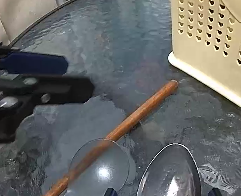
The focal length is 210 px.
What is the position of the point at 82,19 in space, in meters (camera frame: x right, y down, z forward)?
(-0.061, -0.122, 0.314)

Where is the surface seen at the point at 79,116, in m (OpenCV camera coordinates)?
(-0.035, 0.015, 0.177)

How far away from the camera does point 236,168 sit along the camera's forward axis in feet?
0.401

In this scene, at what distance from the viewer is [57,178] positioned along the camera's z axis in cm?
14.1

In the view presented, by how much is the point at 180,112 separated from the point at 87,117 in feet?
0.247

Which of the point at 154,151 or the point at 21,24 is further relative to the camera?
the point at 21,24

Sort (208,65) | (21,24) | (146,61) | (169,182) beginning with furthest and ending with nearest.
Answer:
1. (21,24)
2. (146,61)
3. (208,65)
4. (169,182)

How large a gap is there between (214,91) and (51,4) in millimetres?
1067

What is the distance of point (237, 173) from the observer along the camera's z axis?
0.119 meters

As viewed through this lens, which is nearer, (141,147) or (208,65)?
(141,147)

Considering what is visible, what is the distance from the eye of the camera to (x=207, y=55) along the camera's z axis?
161 millimetres

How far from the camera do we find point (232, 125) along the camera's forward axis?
0.146m

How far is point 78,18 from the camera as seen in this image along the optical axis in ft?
1.053

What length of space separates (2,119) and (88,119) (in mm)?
97

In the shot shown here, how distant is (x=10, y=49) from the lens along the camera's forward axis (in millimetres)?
152

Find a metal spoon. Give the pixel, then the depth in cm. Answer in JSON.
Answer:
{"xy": [169, 188], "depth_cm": 10.3}

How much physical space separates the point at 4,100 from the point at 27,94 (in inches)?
0.84

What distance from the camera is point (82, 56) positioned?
240 mm

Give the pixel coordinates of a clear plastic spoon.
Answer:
[99, 170]
